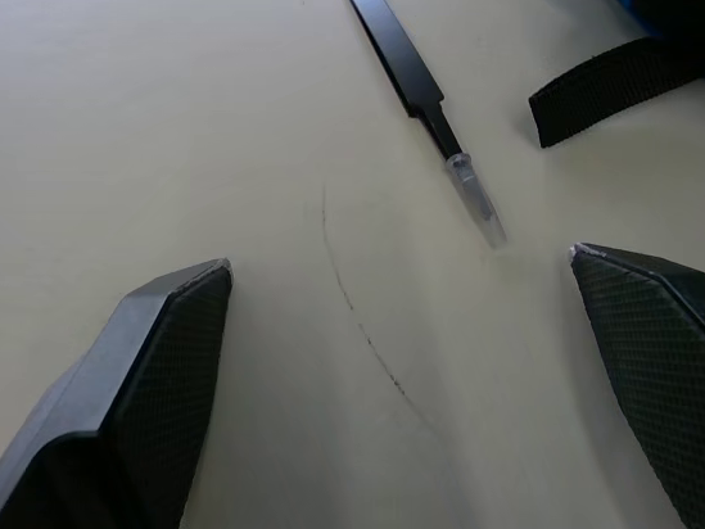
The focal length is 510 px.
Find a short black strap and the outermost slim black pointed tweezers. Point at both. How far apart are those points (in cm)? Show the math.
Short black strap: at (646, 67), depth: about 12.9 cm
Outermost slim black pointed tweezers: at (419, 91), depth: about 13.0 cm
Offset in the image plane: about 5.9 cm
Depth offset = 13.0 - 12.9 = 0.1 cm
Distance = sqrt(offset in the image plane^2 + depth offset^2) = sqrt(5.9^2 + 0.1^2) = 5.9 cm
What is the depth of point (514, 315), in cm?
10.0
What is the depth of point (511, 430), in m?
0.087
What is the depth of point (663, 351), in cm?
7.2
